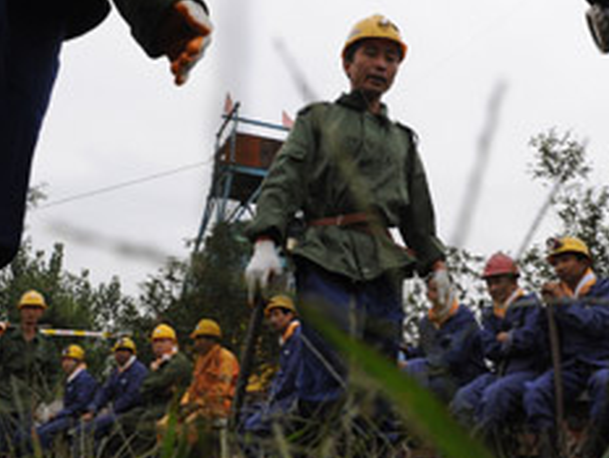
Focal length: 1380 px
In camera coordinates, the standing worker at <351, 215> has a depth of 15.5 feet.
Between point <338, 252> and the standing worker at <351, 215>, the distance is 0.5 feet.
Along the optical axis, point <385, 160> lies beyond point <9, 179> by 7.2 feet.
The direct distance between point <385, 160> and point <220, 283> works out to 10.3 feet.
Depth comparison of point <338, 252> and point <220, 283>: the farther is point <338, 252>.
